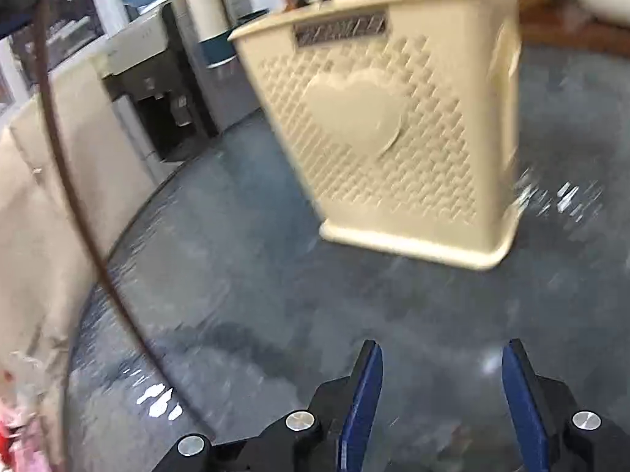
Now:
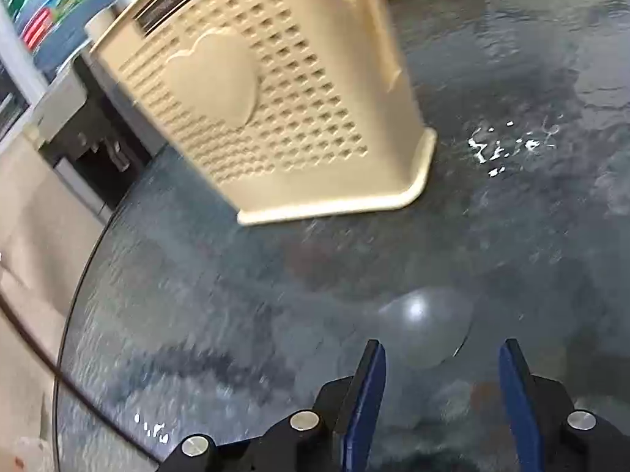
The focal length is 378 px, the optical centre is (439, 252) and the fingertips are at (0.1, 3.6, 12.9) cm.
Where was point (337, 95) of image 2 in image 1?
[469, 163]
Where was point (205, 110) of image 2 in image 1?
[336, 135]
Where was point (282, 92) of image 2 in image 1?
[420, 145]
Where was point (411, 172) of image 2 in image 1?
[498, 237]
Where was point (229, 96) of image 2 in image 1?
[366, 132]
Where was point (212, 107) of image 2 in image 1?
[344, 136]
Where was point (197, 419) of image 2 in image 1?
[226, 397]
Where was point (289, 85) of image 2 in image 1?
[429, 142]
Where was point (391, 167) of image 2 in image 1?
[485, 231]
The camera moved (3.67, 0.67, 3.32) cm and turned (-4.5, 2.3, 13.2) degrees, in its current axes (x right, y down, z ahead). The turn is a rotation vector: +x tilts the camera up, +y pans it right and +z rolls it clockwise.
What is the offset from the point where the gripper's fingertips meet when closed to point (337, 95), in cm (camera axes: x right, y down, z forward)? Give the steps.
Match in image 1: (469, 163)
Lens distortion: too large to triangulate
Depth by eye ≈ 13.9 cm
Right of the camera ≈ -4.1 cm
Down from the camera ≈ -6.4 cm
Offset = (right, down, depth) − fingertips = (-4.1, -6.4, 13.9) − (0.1, 3.6, 12.9) = (-4.2, -10.0, 1.0) cm
Between the fingers? no
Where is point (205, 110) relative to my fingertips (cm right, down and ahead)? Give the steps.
Match in image 1: (336, 135)
Lens distortion: too large to triangulate
Depth by eye ≈ 14.6 cm
Right of the camera ≈ -11.2 cm
Down from the camera ≈ -6.8 cm
Offset = (right, down, depth) − fingertips = (-11.2, -6.8, 14.6) − (0.1, 3.6, 12.9) = (-11.3, -10.4, 1.7) cm
Between the fingers? no
